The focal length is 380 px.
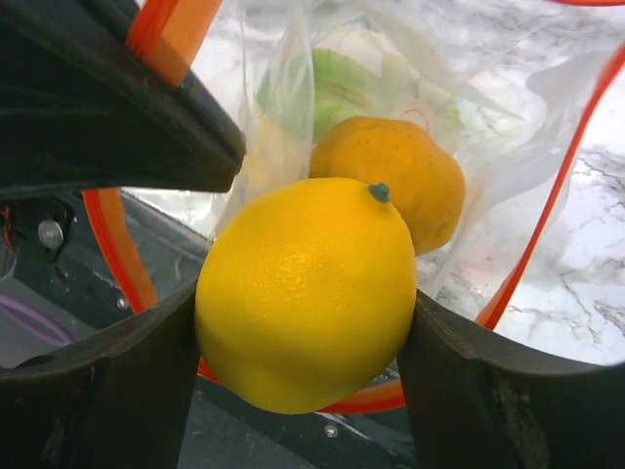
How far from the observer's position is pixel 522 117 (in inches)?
10.56

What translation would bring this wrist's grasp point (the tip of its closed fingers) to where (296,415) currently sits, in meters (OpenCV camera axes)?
(-0.012, 0.151, 0.215)

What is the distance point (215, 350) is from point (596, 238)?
28.6 centimetres

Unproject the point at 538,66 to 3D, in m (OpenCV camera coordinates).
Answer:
(0.153, -0.116, 0.260)

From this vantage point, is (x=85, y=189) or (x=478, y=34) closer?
(x=85, y=189)

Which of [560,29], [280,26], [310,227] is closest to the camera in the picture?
[310,227]

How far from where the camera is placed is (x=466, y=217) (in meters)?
0.291

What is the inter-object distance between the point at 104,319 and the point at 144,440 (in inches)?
14.11

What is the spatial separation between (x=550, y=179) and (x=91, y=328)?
447mm

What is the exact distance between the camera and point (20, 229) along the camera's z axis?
1.289ft

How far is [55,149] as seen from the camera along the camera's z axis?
8.6cm

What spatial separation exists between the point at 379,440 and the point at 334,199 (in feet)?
1.035

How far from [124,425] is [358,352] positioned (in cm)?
5.6

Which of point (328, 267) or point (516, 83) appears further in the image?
point (516, 83)

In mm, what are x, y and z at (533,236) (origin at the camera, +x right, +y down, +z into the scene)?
(161, 0, 280)

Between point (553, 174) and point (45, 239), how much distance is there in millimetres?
464

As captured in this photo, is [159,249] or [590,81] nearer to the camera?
[590,81]

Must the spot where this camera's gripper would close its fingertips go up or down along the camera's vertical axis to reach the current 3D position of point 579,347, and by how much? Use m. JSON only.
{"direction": "down", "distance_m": 0.066}

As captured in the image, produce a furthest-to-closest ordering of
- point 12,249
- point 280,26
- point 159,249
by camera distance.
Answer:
point 12,249 → point 159,249 → point 280,26

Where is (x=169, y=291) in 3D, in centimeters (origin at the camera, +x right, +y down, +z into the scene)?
(-14.0, 5.3, 36.8)

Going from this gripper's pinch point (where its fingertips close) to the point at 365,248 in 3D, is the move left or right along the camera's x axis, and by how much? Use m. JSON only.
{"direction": "right", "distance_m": 0.019}

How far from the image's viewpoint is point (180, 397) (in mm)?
108

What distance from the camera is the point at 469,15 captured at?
263 mm

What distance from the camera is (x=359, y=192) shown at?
4.35 inches

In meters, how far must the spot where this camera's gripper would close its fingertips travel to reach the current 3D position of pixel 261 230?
0.050

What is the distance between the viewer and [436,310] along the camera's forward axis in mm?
105

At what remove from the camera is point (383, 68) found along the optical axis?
0.278 m
